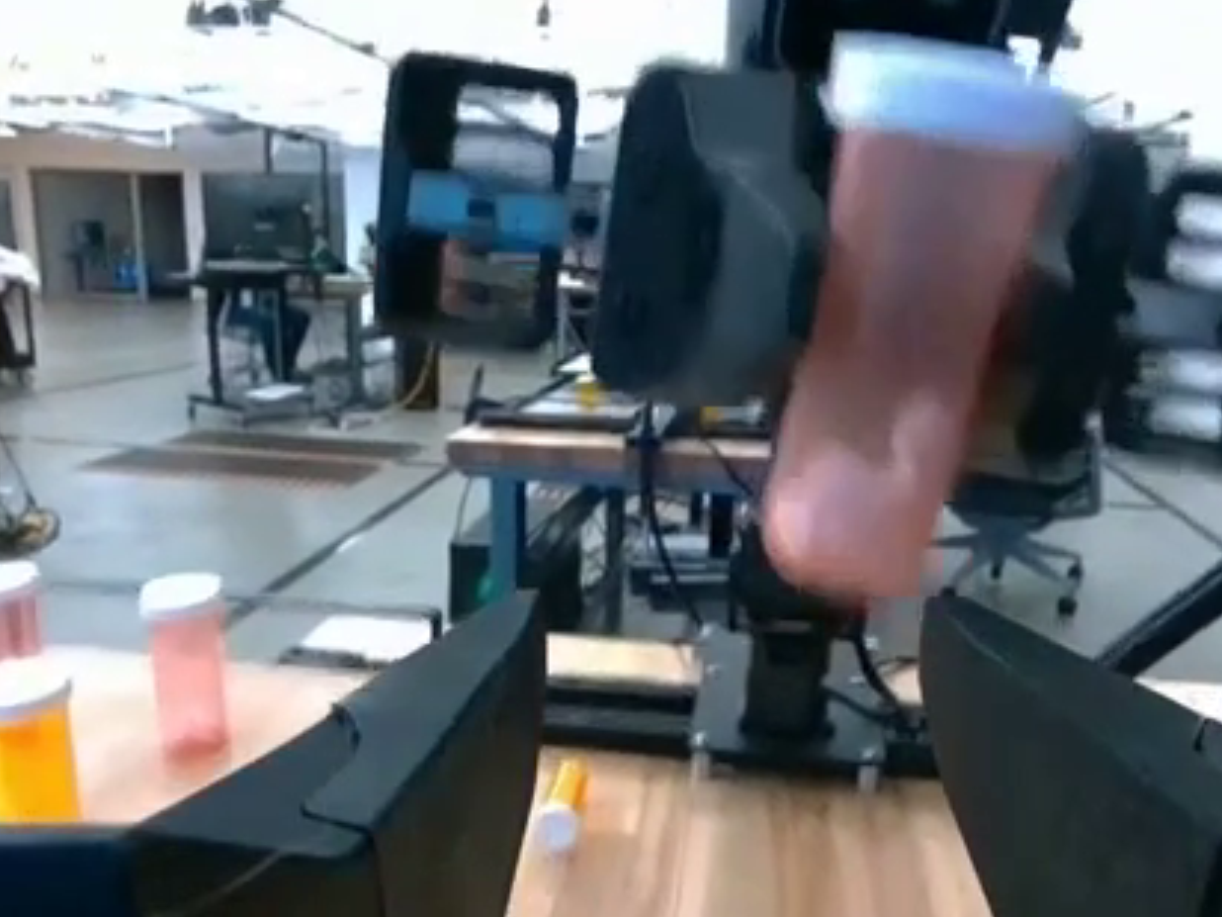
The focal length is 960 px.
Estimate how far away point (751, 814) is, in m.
0.581
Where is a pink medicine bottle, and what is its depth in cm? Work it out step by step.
Position in the image: (179, 600)
Edges: (181, 574), (186, 755)
Span in the image = √((186 - 181)² + (755 - 574)²) = 181 px
True span ≈ 6.7 cm
Distance = focal length × true span / span in the image = 960 × 6.7 / 181 = 35.5 cm
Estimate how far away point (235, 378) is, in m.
5.850
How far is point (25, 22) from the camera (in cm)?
489.6
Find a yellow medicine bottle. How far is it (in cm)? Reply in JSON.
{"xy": [22, 687], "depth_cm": 27.2}
